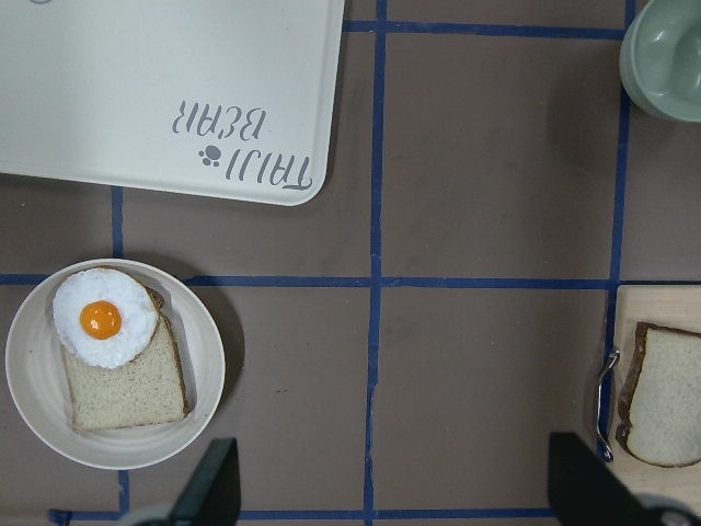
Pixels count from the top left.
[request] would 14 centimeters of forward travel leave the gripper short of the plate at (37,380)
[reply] yes
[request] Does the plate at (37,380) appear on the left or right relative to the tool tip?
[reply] left
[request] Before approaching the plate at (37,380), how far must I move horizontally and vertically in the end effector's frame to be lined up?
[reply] 31.1 centimeters to the left / 8.9 centimeters down
